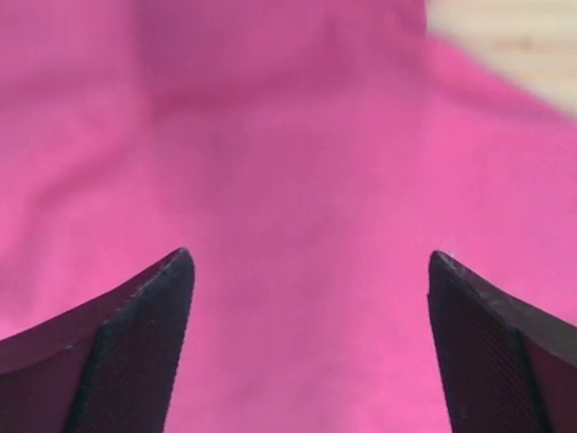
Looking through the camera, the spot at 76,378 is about 7.9cm away.
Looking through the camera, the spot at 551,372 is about 7.2cm away.
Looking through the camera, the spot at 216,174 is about 25.0cm away.
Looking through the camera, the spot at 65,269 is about 25.5cm away.
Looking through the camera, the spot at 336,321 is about 29.1cm away.
